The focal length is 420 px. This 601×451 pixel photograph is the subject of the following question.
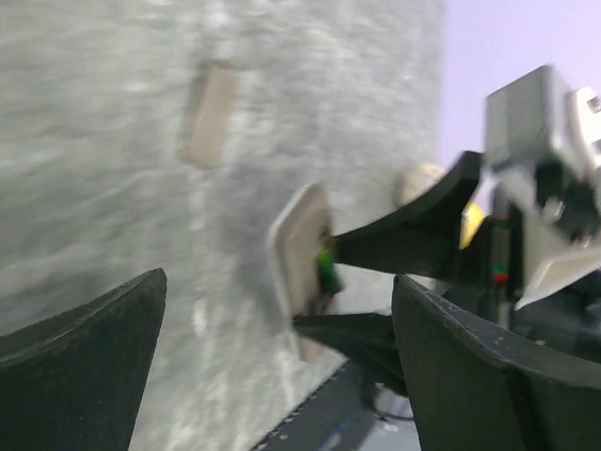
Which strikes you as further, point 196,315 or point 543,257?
point 196,315

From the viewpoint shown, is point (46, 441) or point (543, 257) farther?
point (543, 257)

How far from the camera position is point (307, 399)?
37.3 centimetres

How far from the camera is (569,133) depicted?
125 millimetres

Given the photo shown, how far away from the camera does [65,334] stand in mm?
87

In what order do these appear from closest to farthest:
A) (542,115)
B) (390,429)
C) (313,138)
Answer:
(542,115) < (313,138) < (390,429)

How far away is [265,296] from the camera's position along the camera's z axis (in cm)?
30.0

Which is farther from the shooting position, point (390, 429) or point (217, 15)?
point (390, 429)

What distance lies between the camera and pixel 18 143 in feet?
0.50

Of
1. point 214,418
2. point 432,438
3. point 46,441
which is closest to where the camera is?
point 46,441

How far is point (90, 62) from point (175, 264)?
105 mm

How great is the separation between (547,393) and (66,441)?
91 mm

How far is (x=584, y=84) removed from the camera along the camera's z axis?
0.66 meters

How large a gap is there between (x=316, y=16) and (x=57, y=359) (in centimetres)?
32.4

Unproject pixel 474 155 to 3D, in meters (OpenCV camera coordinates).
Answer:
(0.084, -0.034, 0.202)

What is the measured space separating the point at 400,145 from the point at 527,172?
1.416 ft

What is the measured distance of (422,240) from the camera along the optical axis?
0.24 m

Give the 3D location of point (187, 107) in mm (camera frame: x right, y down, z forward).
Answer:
(-61, -63, 222)

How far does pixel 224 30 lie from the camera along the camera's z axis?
24.3 cm

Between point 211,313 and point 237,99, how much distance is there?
133mm

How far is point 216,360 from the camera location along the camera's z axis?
258 millimetres

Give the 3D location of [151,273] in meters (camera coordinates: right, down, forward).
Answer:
(-0.050, 0.016, 0.138)

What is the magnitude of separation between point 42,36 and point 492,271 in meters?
0.20
